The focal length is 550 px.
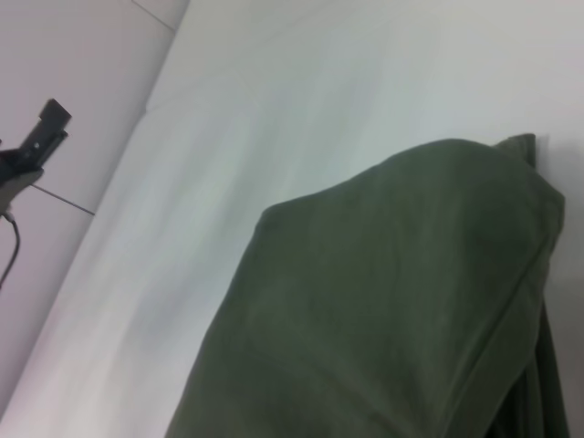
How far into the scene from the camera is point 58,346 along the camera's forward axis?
78.1cm

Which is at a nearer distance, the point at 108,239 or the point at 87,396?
the point at 87,396

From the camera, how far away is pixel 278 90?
23.27 inches

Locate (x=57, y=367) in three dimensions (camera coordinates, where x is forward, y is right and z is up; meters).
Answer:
(0.740, -0.317, -0.193)

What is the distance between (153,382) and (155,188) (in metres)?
0.323

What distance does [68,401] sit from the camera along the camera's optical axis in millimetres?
654

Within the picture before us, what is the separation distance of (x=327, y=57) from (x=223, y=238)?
0.202 metres

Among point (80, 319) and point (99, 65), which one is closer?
point (80, 319)

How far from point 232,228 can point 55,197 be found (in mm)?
529

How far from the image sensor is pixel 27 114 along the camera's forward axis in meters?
0.911

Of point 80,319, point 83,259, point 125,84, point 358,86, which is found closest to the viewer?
point 358,86

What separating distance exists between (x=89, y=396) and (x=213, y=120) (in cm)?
35.4

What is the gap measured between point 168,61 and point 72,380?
60.1 cm

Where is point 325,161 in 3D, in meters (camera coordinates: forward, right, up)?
(0.456, 0.023, 0.050)

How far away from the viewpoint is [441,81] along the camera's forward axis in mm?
388

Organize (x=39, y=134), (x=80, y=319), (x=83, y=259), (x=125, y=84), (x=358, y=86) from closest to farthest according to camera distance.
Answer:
(x=39, y=134)
(x=358, y=86)
(x=80, y=319)
(x=83, y=259)
(x=125, y=84)

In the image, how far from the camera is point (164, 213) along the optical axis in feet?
2.261

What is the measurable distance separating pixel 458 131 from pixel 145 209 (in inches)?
20.00

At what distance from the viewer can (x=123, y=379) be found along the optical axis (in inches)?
22.24

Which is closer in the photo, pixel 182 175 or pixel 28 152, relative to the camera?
pixel 28 152

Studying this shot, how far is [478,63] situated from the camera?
36.7 centimetres

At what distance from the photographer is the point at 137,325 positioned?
0.599 meters

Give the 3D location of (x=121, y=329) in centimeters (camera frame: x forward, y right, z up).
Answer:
(62.9, -19.8, -12.2)
